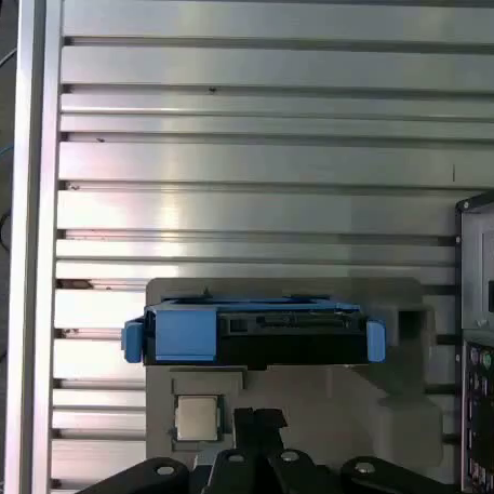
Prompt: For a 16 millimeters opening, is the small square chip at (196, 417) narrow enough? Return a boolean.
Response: false

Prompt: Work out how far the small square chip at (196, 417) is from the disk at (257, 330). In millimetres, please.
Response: 164 millimeters

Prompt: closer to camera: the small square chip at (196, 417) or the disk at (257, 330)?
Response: the disk

